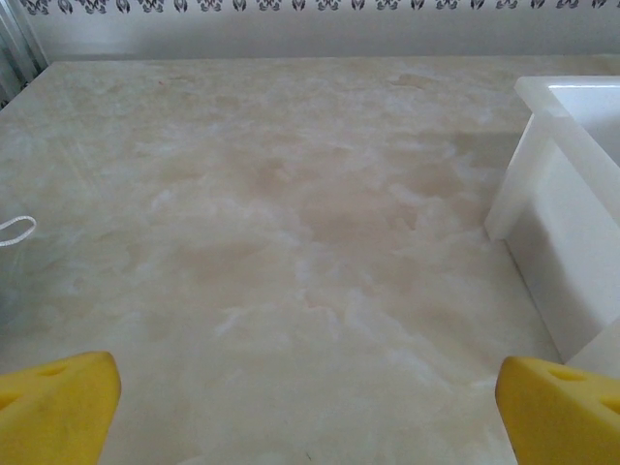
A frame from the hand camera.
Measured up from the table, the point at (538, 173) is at five centimetres.
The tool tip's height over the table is seven centimetres.
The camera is sixteen centimetres above the table.
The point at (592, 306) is three centimetres above the table.
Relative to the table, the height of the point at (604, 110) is seven centimetres.
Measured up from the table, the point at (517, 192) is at three centimetres.
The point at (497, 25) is two centimetres above the table.
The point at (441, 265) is zero centimetres above the table.
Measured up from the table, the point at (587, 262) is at four centimetres.
